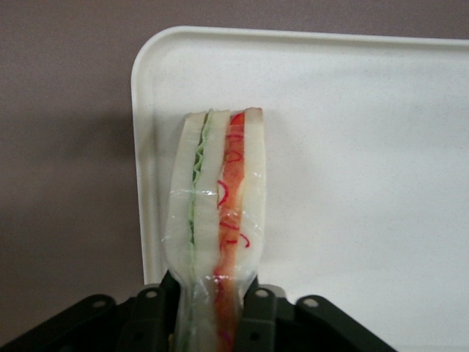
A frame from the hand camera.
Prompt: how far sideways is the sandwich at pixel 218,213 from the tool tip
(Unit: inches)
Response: Right: 0.1 inches.

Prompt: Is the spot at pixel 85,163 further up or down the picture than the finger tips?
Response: Up.

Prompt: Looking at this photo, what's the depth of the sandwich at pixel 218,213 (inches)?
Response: 5.5 inches.

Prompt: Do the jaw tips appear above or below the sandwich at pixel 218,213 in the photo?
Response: Below.

